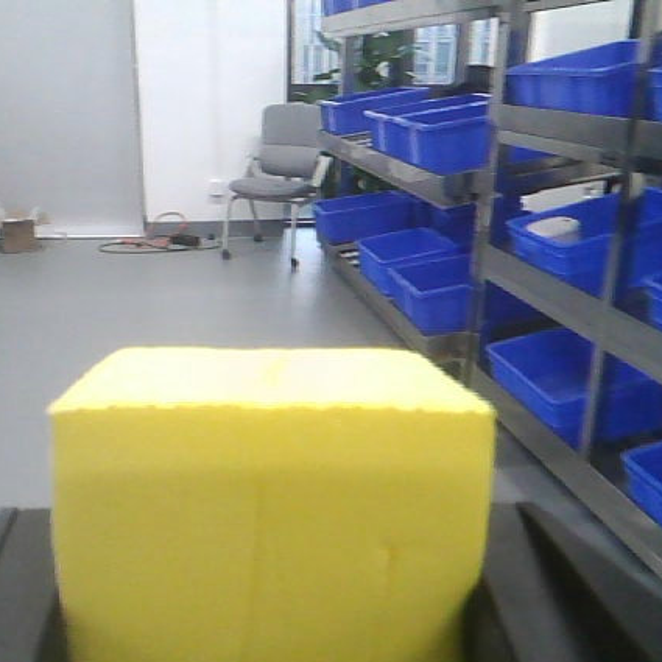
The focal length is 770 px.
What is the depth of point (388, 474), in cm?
8.1
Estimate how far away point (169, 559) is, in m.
0.083
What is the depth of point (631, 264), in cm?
173.7
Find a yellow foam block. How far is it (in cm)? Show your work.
Location: (276, 468)
Edge pixels: (55, 547), (485, 547)
Size in the image = 485 − 55 = 430 px
True size ≈ 4.8 cm
Depth = focal length × true size / size in the image = 770 × 4.8 / 430 = 8.6 cm
